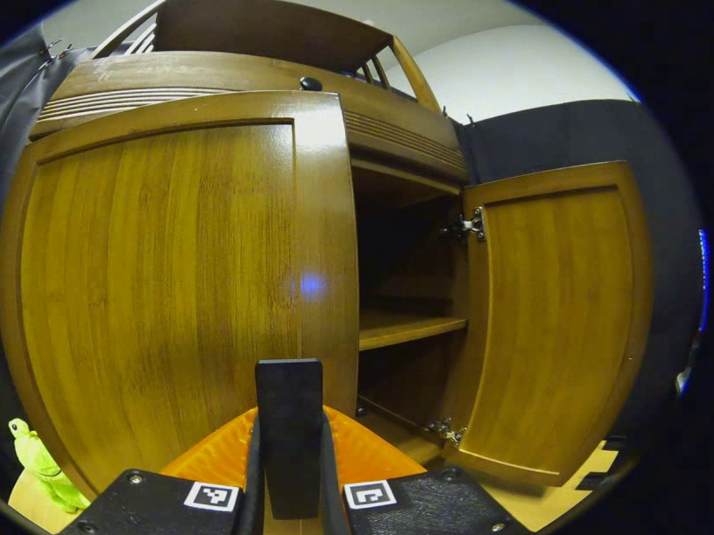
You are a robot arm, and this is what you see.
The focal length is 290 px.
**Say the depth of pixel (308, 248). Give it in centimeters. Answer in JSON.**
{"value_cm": 14.6}

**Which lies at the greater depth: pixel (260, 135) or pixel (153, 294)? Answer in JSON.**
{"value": "pixel (260, 135)"}

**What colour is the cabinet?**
Golden brown

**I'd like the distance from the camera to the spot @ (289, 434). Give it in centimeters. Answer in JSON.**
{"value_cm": 10.1}

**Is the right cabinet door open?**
Yes, it's open.

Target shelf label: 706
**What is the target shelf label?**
The target shelf label is 706.

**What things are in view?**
A wooden cabinet with an open door, a chair-like wooden piece on top, a green toy, dark curtains and a gripper.

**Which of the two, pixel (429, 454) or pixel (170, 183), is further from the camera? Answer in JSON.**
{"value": "pixel (429, 454)"}

